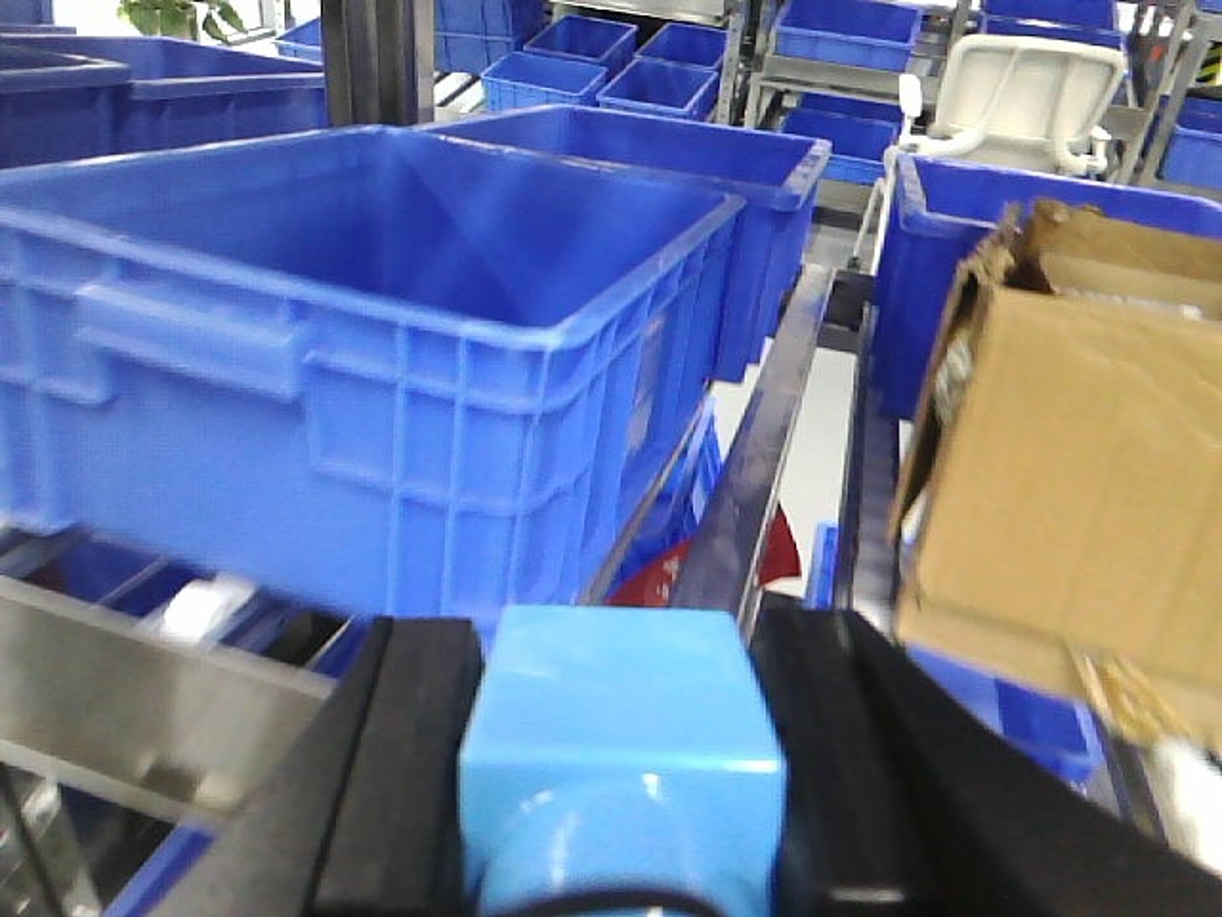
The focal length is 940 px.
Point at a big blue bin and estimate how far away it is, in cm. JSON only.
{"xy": [337, 383], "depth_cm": 38.7}
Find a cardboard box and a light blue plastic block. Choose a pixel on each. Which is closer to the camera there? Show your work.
Cardboard box: at (1066, 482), depth ≈ 42.6 cm
Light blue plastic block: at (621, 765), depth ≈ 8.9 cm
Comparison: 8.9 < 42.6
Closer: light blue plastic block
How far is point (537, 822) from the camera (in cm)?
8.7
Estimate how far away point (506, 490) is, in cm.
39.1
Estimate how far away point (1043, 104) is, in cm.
255.8
